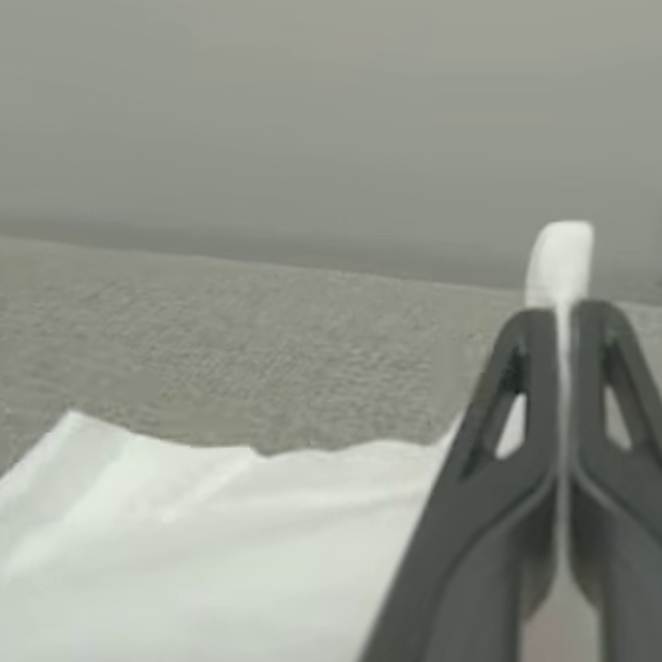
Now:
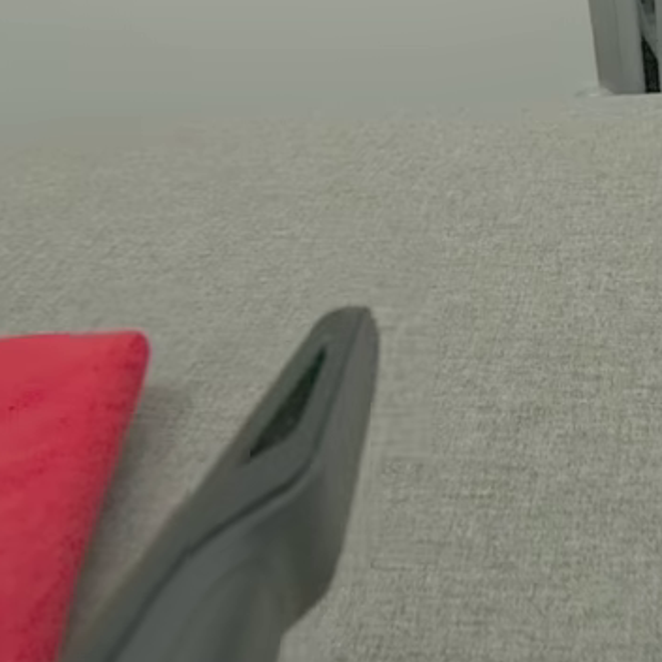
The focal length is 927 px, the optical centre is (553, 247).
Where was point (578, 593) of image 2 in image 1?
out of view
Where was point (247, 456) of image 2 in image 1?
on the gripper
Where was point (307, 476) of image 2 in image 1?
on the gripper
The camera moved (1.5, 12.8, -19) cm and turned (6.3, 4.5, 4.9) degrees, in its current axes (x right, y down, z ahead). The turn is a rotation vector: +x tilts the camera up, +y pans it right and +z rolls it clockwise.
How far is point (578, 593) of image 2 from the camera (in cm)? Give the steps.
Same point in image 1: out of view, so can't triangulate
Estimated depth ≈ 19.2 cm
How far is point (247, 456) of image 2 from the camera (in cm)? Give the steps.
Same point in image 1: it moves with the camera, so can't triangulate
Estimated depth ≈ 8.5 cm
